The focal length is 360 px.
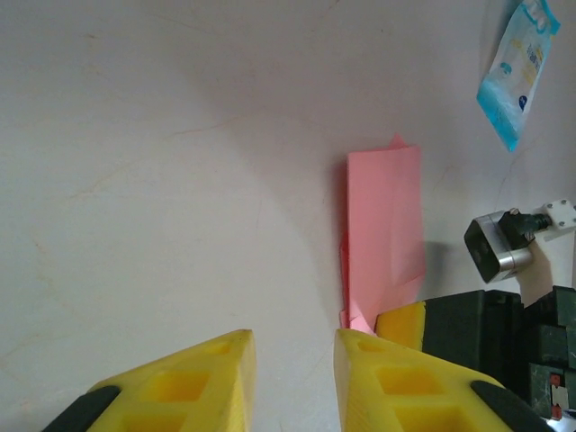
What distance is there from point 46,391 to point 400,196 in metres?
0.227

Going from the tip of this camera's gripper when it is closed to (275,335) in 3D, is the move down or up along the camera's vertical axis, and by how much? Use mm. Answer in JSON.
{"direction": "down", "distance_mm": 30}

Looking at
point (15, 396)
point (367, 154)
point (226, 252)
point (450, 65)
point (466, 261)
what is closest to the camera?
point (15, 396)

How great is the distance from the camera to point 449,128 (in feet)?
0.973

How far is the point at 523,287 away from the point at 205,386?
235 millimetres

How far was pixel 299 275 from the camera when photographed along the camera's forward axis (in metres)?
0.199

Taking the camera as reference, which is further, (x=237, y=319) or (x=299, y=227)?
(x=299, y=227)

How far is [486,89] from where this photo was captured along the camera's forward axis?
333mm

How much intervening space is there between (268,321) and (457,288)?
0.209m

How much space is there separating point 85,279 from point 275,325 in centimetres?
9.7

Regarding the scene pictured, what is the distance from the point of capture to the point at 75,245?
0.131 m

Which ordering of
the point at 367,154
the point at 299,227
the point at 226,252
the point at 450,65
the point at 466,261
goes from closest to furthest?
the point at 226,252, the point at 299,227, the point at 367,154, the point at 450,65, the point at 466,261

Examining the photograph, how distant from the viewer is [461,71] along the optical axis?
306mm

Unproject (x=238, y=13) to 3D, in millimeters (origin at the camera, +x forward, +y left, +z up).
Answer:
(169, 24, 97)

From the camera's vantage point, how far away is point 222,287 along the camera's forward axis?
6.67 inches

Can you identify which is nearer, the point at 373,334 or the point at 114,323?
the point at 114,323

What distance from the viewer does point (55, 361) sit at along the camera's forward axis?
0.420ft

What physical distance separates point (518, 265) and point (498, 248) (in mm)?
16

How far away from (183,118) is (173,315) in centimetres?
8.6

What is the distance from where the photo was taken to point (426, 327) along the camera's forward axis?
0.214 meters

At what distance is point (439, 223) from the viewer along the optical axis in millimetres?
292

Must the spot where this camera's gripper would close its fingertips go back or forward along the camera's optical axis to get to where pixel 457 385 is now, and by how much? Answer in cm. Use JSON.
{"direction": "back", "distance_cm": 3.1}

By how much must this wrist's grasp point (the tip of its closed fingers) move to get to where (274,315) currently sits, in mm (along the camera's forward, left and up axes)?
(96, 9, -19)

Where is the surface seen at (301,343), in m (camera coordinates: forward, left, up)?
(0.203, -0.007, -0.073)

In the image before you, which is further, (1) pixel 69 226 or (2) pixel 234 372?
(1) pixel 69 226

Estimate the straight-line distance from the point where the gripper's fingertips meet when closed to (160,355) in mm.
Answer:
86

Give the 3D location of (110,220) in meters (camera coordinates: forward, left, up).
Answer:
(0.138, 0.070, -0.002)
